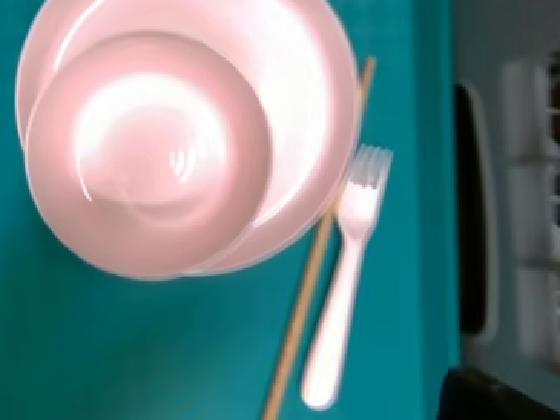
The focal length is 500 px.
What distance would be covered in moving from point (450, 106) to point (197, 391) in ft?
0.734

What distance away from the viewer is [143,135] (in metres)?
0.271

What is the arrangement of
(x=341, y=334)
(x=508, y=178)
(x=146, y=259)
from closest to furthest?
(x=146, y=259)
(x=508, y=178)
(x=341, y=334)

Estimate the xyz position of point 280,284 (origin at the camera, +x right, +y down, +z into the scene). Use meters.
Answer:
(-0.001, 0.044, 0.301)

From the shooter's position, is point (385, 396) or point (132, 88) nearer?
point (132, 88)

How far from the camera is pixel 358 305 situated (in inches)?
12.36

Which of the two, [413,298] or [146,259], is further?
[413,298]

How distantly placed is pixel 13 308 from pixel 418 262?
9.59 inches

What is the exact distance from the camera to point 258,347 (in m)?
0.300

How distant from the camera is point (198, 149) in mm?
279

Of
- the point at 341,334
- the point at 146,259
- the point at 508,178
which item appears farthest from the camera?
the point at 341,334

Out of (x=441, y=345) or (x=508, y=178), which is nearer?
(x=508, y=178)

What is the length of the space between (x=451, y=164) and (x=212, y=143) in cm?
14.0

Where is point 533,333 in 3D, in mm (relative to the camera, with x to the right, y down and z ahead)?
(126, 62, 272)

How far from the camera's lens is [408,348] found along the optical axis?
325mm

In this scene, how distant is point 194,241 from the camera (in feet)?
0.892

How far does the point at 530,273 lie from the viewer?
0.273 meters

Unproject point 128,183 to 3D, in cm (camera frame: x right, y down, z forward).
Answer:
(-8.5, -1.5, 27.0)

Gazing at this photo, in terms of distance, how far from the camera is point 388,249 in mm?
317

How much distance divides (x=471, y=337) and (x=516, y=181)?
0.099 metres

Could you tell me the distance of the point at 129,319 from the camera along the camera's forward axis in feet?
0.923

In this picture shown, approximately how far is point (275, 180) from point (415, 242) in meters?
0.097

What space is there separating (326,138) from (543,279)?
130 mm
